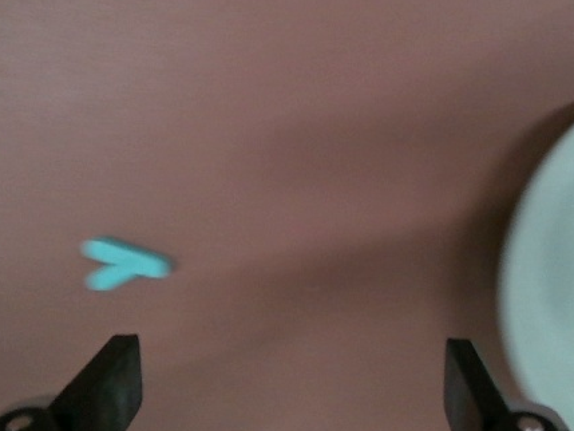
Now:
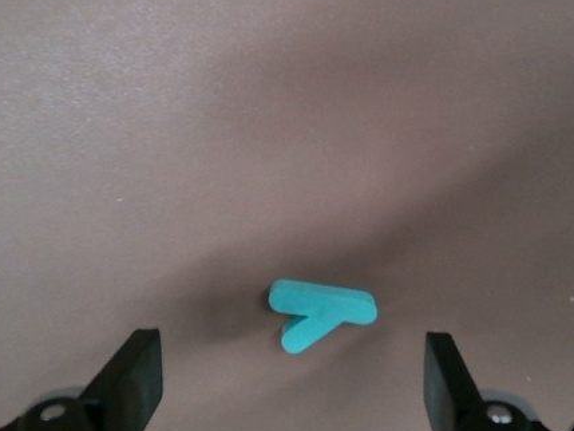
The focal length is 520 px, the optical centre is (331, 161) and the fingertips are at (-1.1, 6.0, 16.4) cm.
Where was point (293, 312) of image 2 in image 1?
[101, 259]
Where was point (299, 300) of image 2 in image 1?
[108, 252]
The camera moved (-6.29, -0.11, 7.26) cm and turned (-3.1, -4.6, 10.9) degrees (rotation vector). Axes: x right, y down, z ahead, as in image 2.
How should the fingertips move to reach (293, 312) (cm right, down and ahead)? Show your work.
Match in image 1: (101, 259)
Lens distortion: small
Corrected for the turn = (101, 259) rotated by (3.1, 4.6, -10.9) degrees = (170, 264)
Disparity in x = 170 - 293 = -123 px
Pixels from centre = 170 - 331 = -161 px
Depth = (focal length * move right - pixels from centre * move ahead) / disparity = (520 * (-6.29) - (-161) * 7.26) / (-123) = (-3270.8 - (-1168.86)) / (-123) = -2101.94 / (-123) = 17.1 cm
Right of the camera = (x - centre x) * depth / focal length = (293 - 331) * 17.1 / 520 = -1.2 cm
Down from the camera = (y - centre y) * depth / focal length = (312 - 161) * 17.1 / 520 = 5.0 cm
Offset = (right, down, depth) - fingertips = (-1.2, 5.0, 17.1) - (-1.1, 6.0, 16.4) = (-0.1, -1.0, 0.7) cm
Between the fingers? maybe
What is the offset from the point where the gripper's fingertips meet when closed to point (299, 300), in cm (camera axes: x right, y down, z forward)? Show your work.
Match in image 1: (108, 252)
Lens distortion: small
Corrected for the turn = (108, 252) rotated by (3.1, 4.6, -10.9) degrees = (175, 256)
Disparity in x = 175 - 299 = -124 px
Pixels from centre = 175 - 331 = -156 px
Depth = (focal length * move right - pixels from centre * move ahead) / disparity = (520 * (-6.29) - (-156) * 7.26) / (-124) = (-3270.8 - (-1132.56)) / (-124) = -2138.24 / (-124) = 17.2 cm
Right of the camera = (x - centre x) * depth / focal length = (299 - 331) * 17.2 / 520 = -1.1 cm
Down from the camera = (y - centre y) * depth / focal length = (300 - 161) * 17.2 / 520 = 4.6 cm
Offset = (right, down, depth) - fingertips = (-1.1, 4.6, 17.2) - (-1.1, 6.0, 16.4) = (0.0, -1.4, 0.8) cm
Between the fingers? maybe
